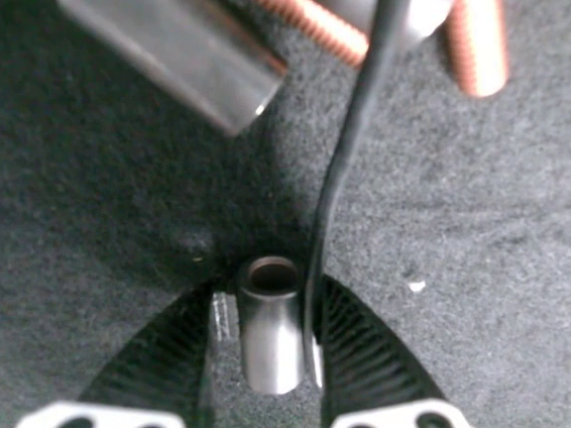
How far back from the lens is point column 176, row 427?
About 7.4 centimeters
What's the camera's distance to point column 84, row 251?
About 14.8 centimeters
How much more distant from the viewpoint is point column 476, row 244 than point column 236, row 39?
About 5.3 centimeters
